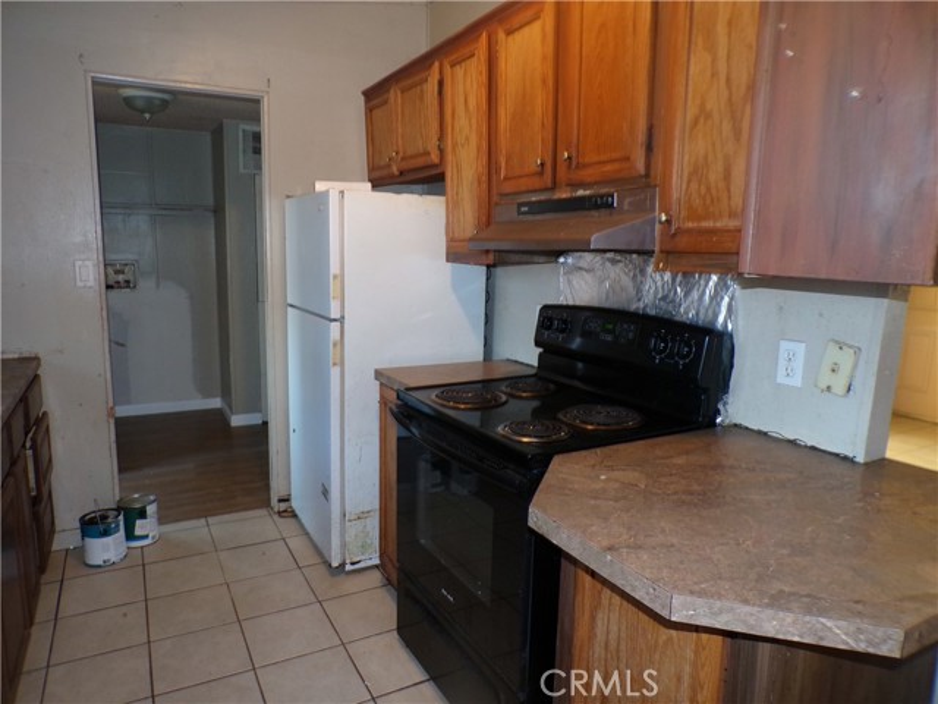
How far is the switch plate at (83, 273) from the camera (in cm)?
283.3
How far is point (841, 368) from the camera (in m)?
1.621
